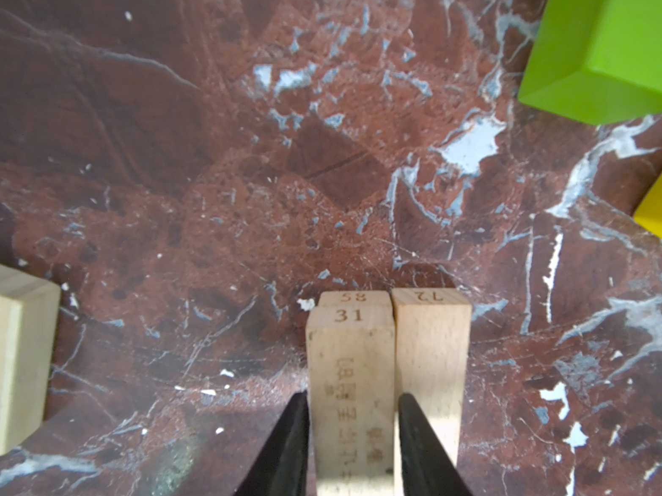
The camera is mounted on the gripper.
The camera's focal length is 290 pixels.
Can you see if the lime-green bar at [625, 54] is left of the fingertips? No.
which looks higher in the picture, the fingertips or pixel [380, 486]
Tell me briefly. The fingertips are higher in the picture.
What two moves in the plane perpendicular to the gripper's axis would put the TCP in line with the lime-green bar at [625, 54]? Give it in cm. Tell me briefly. You'd move 6.2 centimeters to the right and 9.6 centimeters up.
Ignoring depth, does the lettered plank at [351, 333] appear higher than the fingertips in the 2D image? Yes.
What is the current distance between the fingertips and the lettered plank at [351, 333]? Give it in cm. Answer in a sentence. Measured from the fingertips, the lettered plank at [351, 333] is 3.3 centimeters away.
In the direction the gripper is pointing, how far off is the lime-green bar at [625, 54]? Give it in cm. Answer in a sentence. The lime-green bar at [625, 54] lies ahead of the gripper tips, along the gripper axis, by 1.4 centimeters.
